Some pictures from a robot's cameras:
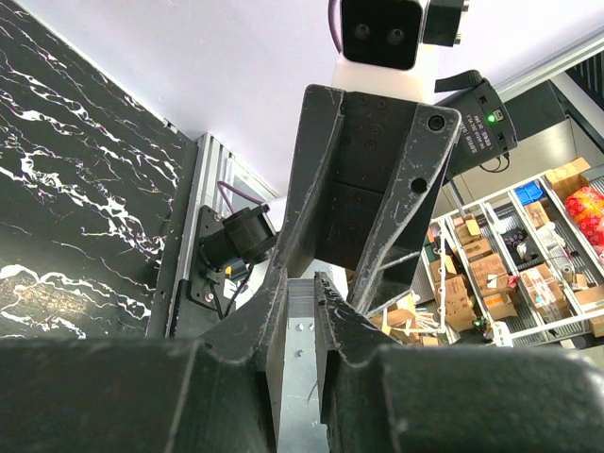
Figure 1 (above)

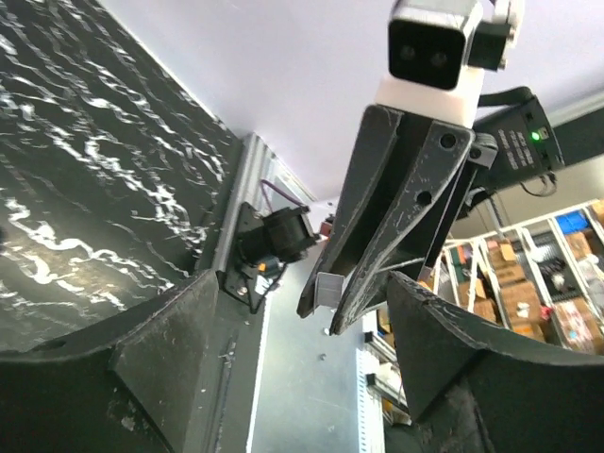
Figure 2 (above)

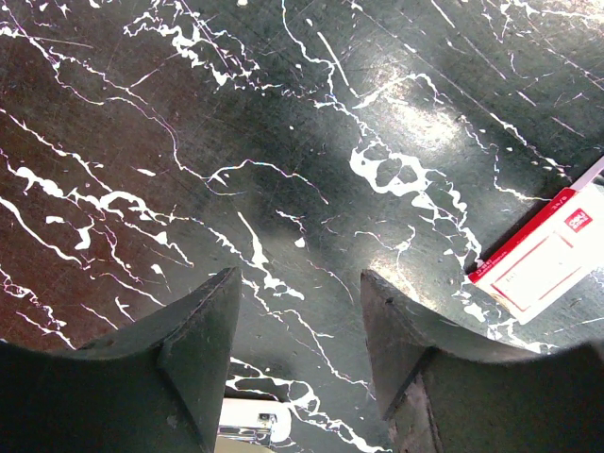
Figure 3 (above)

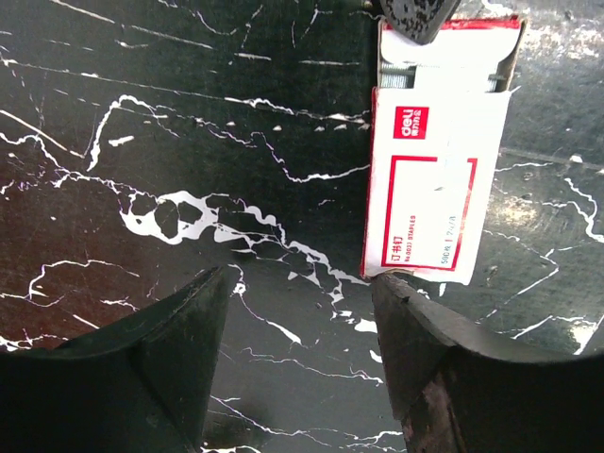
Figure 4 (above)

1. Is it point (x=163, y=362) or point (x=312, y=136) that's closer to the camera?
point (x=163, y=362)
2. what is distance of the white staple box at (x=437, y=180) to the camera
12.0 cm
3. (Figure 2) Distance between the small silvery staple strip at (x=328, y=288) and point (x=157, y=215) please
42.9 cm
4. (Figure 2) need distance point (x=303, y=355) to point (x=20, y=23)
67.4 cm
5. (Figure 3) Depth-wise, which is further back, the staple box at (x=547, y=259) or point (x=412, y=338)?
the staple box at (x=547, y=259)
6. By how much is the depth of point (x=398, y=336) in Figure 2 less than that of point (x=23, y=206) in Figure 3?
9.1 cm
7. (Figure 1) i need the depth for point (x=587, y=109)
385.7 cm
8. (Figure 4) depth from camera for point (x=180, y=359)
9.5 cm
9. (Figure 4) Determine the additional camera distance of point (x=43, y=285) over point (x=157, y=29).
5.9 cm
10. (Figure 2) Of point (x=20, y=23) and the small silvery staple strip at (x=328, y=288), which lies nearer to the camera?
the small silvery staple strip at (x=328, y=288)
